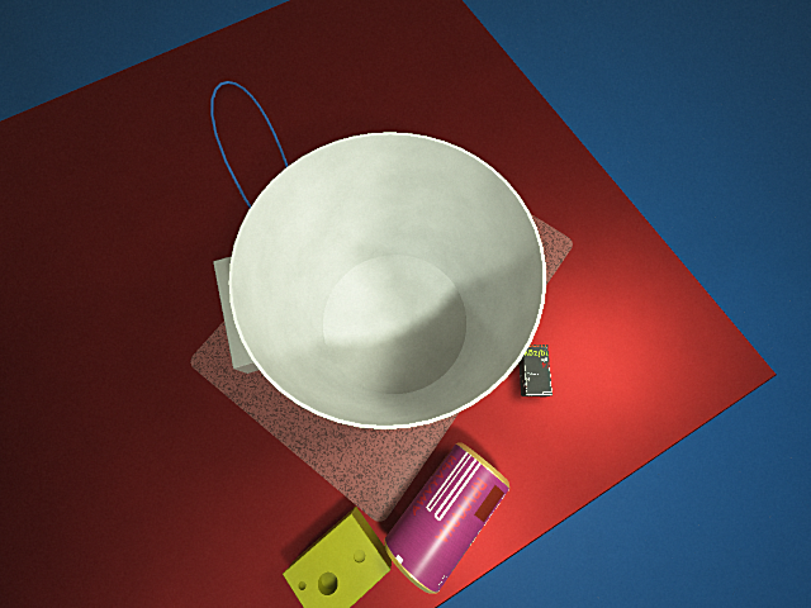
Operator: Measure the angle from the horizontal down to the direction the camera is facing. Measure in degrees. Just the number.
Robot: 73
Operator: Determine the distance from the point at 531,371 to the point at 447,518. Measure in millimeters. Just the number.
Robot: 176
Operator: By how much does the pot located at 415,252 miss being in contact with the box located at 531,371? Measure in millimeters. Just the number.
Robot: 52
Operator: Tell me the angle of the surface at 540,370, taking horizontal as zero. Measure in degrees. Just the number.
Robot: 0
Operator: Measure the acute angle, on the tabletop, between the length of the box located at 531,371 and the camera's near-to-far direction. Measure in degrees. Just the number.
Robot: 2
